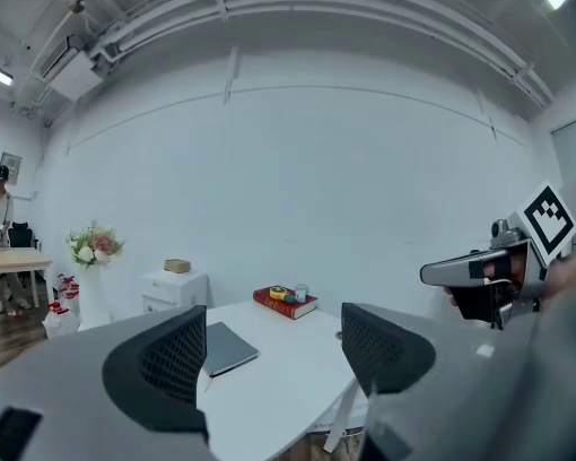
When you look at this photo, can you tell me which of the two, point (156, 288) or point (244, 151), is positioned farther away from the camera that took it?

point (244, 151)

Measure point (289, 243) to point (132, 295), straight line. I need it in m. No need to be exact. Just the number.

1.39

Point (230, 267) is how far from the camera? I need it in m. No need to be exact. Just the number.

1.04

